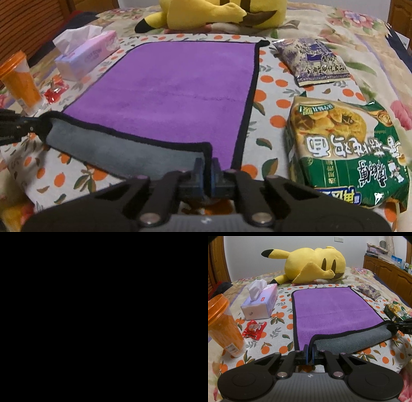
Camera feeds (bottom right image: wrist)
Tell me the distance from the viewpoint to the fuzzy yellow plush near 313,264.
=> Roughly 38.0 cm from the viewpoint.
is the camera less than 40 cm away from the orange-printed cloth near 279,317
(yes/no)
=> Yes.
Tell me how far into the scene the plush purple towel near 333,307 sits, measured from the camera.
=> It's roughly 29.8 cm from the lens.
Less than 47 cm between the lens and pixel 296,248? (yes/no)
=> No.
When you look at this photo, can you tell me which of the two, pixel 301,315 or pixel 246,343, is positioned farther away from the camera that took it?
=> Pixel 301,315 is further away.
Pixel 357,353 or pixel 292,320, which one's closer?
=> Pixel 357,353 is nearer the lens.
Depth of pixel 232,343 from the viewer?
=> I'd say 14.2 cm.
